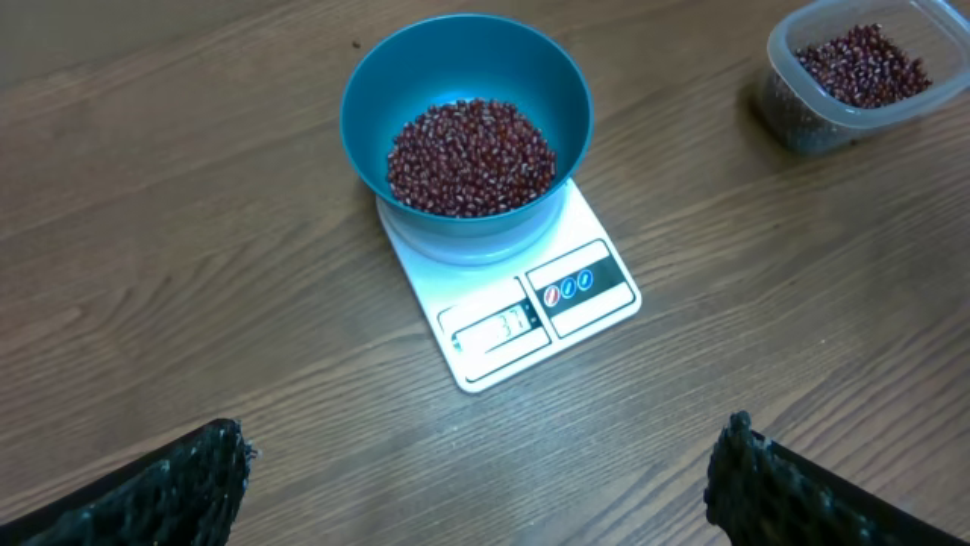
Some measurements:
Compute the x-y correction (gripper frame, no approach) needed to point the gripper at the blue bowl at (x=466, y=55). Answer: 1.6cm left and 5.7cm up
Which way is the white scale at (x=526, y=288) from the gripper, left or right? Answer: right
Tool tip moves 30cm along its heading. Still short of the white scale afterwards? Answer: no
Range to the blue bowl? Answer: 37.6cm
